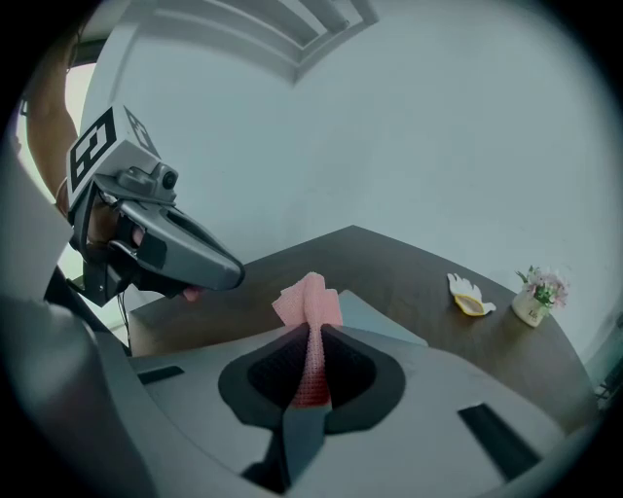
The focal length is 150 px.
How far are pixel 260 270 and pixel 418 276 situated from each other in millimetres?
394

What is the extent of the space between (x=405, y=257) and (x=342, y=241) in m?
0.225

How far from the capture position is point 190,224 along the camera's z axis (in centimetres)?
12.0

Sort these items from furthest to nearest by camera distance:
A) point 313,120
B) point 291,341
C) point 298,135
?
point 298,135 > point 313,120 > point 291,341

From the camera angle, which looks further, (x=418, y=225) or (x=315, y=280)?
(x=418, y=225)

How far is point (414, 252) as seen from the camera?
506 mm

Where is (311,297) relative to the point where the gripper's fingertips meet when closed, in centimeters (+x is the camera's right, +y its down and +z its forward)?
(0.5, -1.3, 1.5)

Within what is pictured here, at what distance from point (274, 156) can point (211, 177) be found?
373mm

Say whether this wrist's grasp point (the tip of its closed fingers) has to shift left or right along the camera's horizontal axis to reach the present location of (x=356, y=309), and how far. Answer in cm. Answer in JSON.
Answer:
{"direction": "right", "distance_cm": 7.2}

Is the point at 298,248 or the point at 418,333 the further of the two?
the point at 298,248

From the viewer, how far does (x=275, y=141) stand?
2.396 feet

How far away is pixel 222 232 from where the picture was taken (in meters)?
0.692

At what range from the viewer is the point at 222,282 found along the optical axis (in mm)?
97

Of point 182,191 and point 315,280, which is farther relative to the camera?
point 182,191

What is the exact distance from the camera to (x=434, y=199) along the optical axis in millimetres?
485

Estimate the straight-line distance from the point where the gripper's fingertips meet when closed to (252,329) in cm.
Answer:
11.0

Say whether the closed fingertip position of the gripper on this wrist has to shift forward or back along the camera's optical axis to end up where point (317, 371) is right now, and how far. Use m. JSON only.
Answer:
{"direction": "back", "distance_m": 0.020}

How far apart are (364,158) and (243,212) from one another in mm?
675

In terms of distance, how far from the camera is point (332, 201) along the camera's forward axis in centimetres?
77.1

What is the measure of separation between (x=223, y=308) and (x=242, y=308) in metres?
0.030

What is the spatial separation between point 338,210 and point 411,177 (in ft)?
1.263

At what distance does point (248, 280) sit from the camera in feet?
0.841

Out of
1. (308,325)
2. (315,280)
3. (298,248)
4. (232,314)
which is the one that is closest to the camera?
(308,325)

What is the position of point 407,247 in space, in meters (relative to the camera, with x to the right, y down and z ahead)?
(0.382, -0.008, 0.545)

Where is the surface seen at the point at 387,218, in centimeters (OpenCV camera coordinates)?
(33.7, -14.2, 62.4)

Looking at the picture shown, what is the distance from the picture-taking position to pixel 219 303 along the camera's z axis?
0.642 ft

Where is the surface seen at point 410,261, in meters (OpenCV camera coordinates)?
(0.314, 0.038, 0.431)
